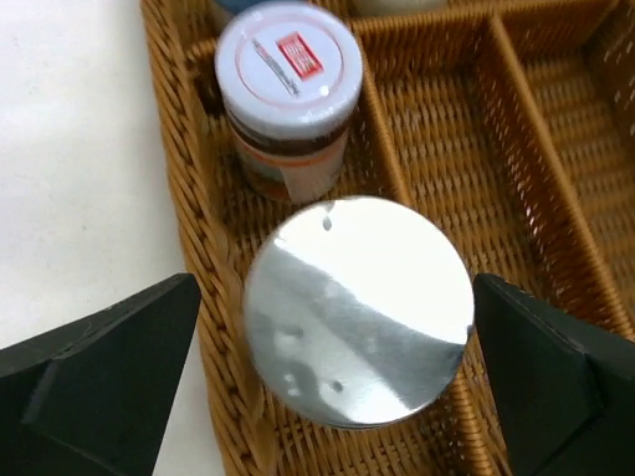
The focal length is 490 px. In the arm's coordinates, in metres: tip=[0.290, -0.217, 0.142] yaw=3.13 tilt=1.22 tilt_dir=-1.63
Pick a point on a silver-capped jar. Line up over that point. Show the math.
Silver-capped jar: at (359, 305)
Going straight down, the gripper lands at: (333, 285)
Gap right in the picture: about 0.004 m
Gap up in the picture: about -0.012 m
Picture right, in the arm's axes = (cos(yaw), sin(yaw)) = (cos(3.13), sin(3.13)) = (-1.000, 0.012)
Picture up, in the arm's axes = (-sin(yaw), cos(yaw)) = (-0.012, -1.000)
Move = gap right * picture right + gap up * picture up = 0.004 * (-1.000, 0.012) + (-0.012) * (-0.012, -1.000) = (-0.004, 0.012) m
Target = tip + move = (0.290, -0.217) + (-0.004, 0.012) = (0.286, -0.205) m
Distance to move = sqrt((-0.004)^2 + 0.012^2) = 0.013 m
Lined up before moving (within 0.02 m)? 0.013 < 0.02, so yes
